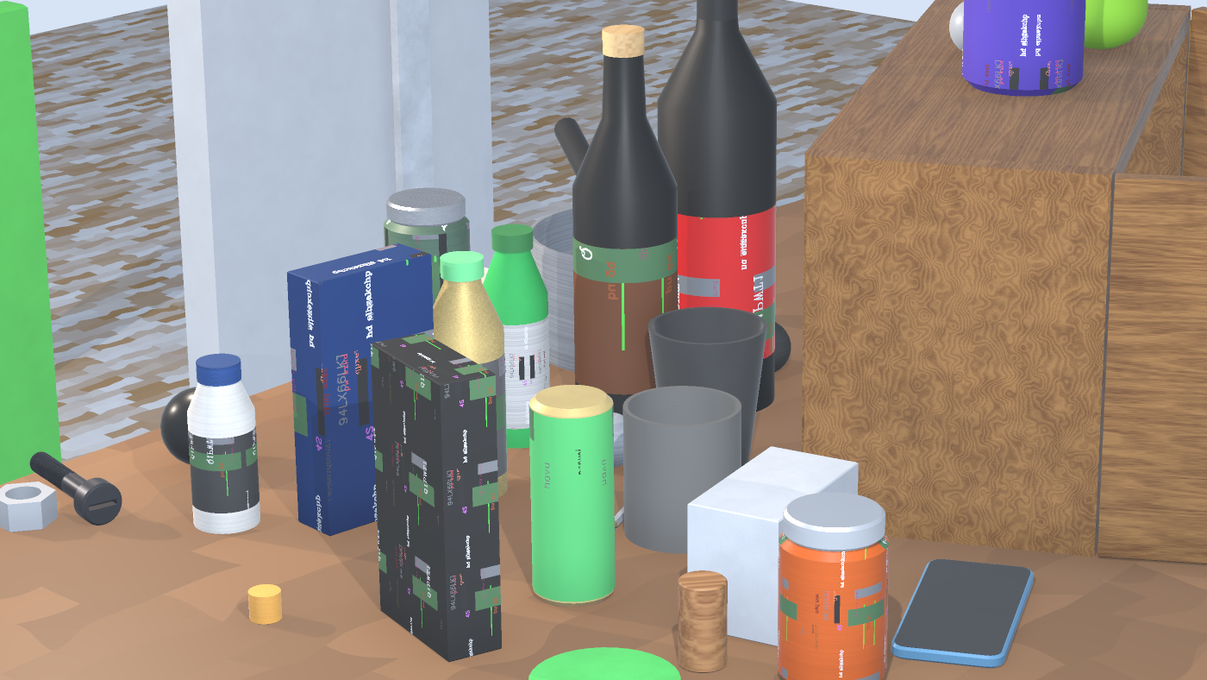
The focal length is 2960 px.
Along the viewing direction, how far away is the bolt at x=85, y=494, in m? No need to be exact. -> 2.0 meters
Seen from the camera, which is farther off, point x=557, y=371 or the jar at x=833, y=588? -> point x=557, y=371
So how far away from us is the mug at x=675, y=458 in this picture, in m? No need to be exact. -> 1.9 meters
